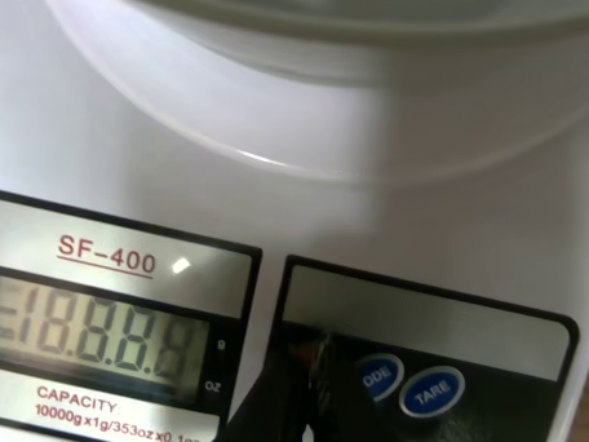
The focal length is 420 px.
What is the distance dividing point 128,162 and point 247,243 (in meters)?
0.032

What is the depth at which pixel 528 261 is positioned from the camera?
0.296ft

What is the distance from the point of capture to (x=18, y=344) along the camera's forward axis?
0.100 meters

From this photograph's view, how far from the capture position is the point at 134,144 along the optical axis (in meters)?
0.093

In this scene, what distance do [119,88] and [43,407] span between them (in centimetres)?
7.7

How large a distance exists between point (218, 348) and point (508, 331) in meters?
0.067

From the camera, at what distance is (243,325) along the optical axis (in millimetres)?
97

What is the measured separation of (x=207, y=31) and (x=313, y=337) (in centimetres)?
7.1

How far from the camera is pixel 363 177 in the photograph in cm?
8.9

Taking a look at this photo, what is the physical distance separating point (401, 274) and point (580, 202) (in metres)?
0.042

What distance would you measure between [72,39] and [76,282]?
0.054 m

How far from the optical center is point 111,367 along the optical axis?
100 millimetres

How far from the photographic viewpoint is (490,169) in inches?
3.55

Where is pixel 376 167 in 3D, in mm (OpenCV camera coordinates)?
(18, -11, 89)

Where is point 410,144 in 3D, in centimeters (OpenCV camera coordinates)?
(2.5, -1.7, 9.0)

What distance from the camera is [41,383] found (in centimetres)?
10.1

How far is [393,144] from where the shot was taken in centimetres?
8.9

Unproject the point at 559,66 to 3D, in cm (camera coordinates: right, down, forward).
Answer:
(6.1, -3.5, 9.3)
